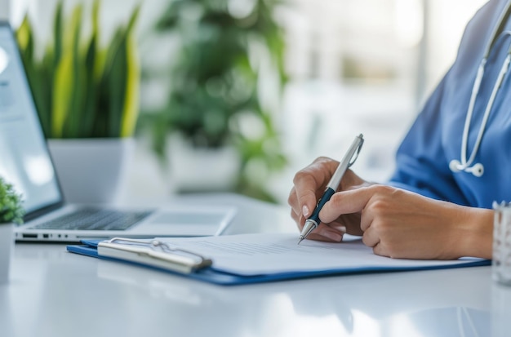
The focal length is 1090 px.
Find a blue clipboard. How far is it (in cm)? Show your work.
Pixel: (253, 279)
Opposite edges: (67, 250), (488, 263)
Size in the image = √((488 − 67)² + (263 − 250)²) = 421 px
True size ≈ 34.1 cm
Depth = focal length × true size ÷ size in the image = 1090 × 34.1 ÷ 421 = 88.3 cm
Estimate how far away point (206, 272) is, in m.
0.89
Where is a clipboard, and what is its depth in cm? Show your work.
Pixel: (214, 270)
Opposite edges: (67, 247), (488, 263)
Size in the image = √((488 − 67)² + (263 − 247)²) = 421 px
True size ≈ 35.2 cm
Depth = focal length × true size ÷ size in the image = 1090 × 35.2 ÷ 421 = 91.1 cm
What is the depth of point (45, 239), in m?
1.09
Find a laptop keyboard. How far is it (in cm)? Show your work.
Pixel: (95, 219)
Opposite edges: (33, 227), (150, 213)
Size in the image = √((150 − 33)² + (227 − 213)²) = 118 px
True size ≈ 13.2 cm
Depth = focal length × true size ÷ size in the image = 1090 × 13.2 ÷ 118 = 121.9 cm
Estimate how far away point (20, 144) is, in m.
1.27
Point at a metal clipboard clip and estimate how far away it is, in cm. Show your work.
Pixel: (153, 254)
Opposite edges: (98, 244), (211, 264)
Size in the image = √((211 − 98)² + (264 − 244)²) = 115 px
True size ≈ 9.7 cm
Depth = focal length × true size ÷ size in the image = 1090 × 9.7 ÷ 115 = 91.9 cm
